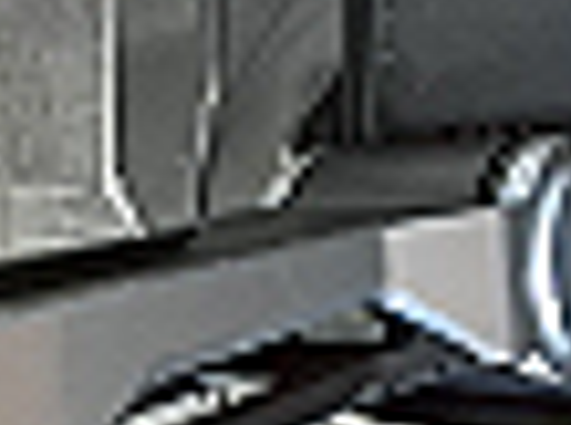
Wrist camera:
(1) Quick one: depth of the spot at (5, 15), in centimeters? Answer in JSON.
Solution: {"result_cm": 130.3}
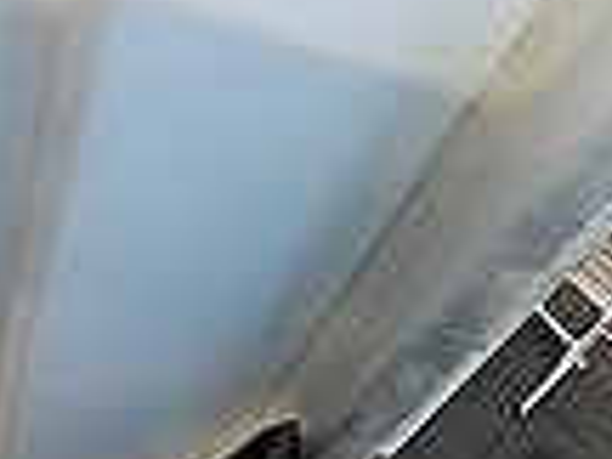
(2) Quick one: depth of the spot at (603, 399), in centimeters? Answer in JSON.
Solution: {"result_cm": 186.1}
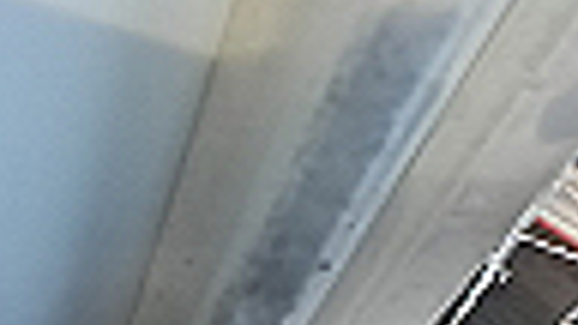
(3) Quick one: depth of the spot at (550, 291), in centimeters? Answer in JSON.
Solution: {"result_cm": 214.5}
